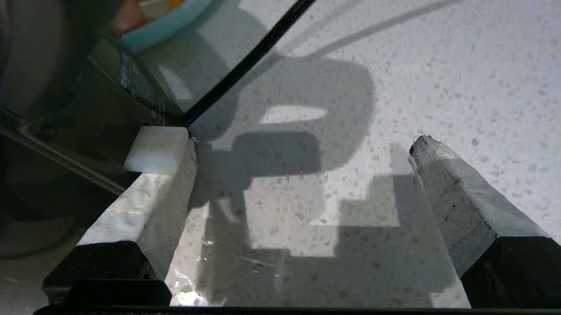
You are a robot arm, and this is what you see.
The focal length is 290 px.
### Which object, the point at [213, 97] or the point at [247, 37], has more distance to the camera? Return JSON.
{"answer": "point at [247, 37]"}

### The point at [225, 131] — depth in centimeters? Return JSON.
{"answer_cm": 17.9}

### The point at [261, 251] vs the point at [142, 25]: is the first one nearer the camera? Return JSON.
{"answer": true}

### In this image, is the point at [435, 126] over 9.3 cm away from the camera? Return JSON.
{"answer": true}

